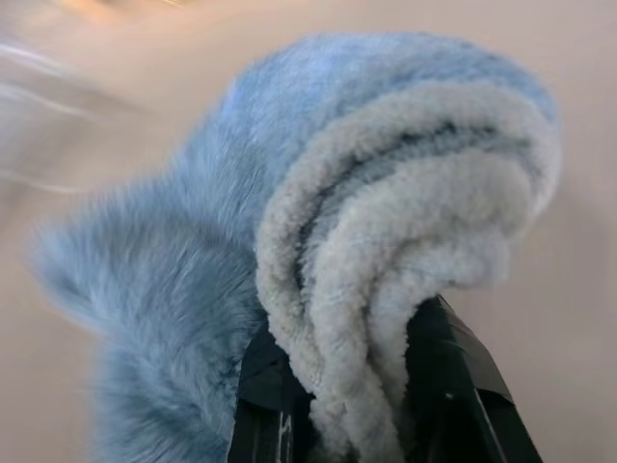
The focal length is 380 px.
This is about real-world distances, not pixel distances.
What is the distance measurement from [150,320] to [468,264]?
6.3cm

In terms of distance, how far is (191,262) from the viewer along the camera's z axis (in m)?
0.084

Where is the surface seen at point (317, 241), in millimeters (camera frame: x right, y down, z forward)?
(2, 1, 60)

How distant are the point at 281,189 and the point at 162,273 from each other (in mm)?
39

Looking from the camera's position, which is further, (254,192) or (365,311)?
(254,192)

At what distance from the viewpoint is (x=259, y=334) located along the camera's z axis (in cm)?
6.6

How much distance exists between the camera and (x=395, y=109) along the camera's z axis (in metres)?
0.059

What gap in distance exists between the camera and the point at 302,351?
0.060 metres

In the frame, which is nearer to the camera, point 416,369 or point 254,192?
point 416,369

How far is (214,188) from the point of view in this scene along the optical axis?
0.092m

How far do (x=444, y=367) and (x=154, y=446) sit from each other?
60 mm

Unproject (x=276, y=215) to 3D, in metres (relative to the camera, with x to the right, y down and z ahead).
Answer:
(-0.005, -0.003, 0.061)

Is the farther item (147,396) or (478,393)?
(147,396)

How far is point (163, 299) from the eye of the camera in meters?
0.081

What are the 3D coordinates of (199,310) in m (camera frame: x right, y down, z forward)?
(-0.022, 0.016, 0.079)

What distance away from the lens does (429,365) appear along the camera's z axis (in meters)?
0.057

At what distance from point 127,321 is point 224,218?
0.099 ft

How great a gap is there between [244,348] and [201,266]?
0.020 m

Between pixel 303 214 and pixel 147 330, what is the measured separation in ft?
0.144

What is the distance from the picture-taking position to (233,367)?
0.241 feet

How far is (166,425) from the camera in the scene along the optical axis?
0.255ft
